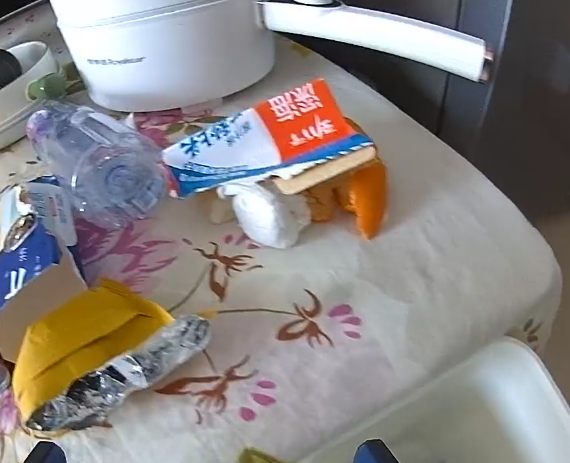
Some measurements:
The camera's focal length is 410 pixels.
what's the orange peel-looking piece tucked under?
the red, white and blue carton
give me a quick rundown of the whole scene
A table with a floral cloth has litter on it, including a clear plastic bottle, cartons, a yellow wrapper with a silvery lining and a crumpled white tissue-like wad. A white pot with a long handle stands at the back. A pale open container is in the lower right corner, and two dark gripper tips show at the bottom edge.
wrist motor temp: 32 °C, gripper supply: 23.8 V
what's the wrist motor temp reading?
32 °C
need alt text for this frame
Empty packaging and other rubbish scattered on a floral tablecloth beside a white pot.
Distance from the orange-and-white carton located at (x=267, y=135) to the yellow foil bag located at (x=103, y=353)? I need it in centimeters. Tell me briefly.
Approximately 17 cm.
